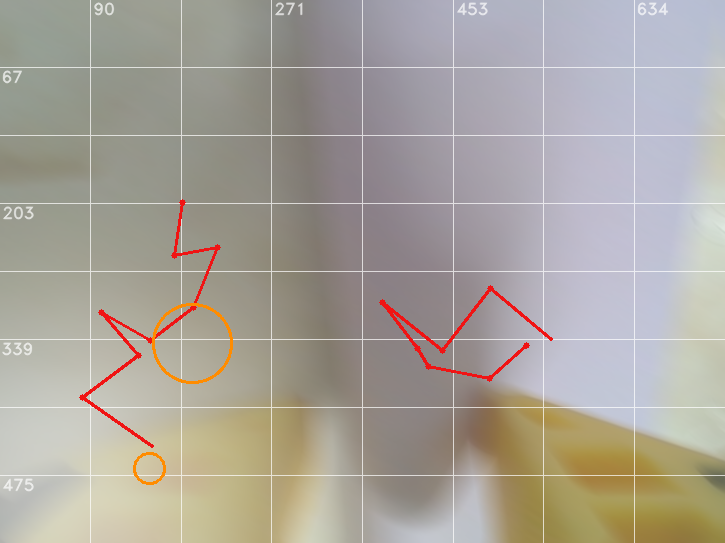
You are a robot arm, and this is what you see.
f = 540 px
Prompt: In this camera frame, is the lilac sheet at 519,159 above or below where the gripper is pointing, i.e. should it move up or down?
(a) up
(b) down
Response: a

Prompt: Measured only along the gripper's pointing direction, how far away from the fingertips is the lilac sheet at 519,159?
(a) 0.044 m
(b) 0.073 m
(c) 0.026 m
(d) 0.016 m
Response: d

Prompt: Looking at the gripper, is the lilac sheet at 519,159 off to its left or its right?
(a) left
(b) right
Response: b

